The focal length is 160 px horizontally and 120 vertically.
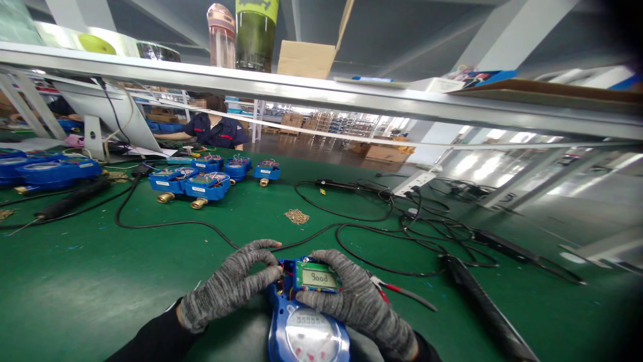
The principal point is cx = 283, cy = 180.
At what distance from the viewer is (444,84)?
0.357 m

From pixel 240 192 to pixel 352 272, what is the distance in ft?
1.711

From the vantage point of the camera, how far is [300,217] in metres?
0.514

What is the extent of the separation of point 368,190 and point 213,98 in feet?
4.622

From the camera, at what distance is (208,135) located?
1.402 m

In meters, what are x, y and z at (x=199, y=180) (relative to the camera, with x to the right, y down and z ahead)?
(-0.260, 0.000, 0.479)

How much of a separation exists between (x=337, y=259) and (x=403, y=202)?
69.7 centimetres

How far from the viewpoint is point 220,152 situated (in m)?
1.484

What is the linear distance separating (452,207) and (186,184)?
121.7 cm

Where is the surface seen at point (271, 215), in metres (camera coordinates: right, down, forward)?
(-0.039, 0.152, 0.515)

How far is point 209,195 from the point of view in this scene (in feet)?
1.591

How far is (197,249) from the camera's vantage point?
0.366m

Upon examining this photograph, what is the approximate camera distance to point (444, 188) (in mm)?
1050

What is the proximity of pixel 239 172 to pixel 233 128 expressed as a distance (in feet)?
3.000

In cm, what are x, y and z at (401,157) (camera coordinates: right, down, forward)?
(471.7, -120.2, 621.2)

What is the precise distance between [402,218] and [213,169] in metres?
0.804

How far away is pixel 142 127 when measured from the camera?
27.38 inches

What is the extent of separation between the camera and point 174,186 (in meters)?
0.501
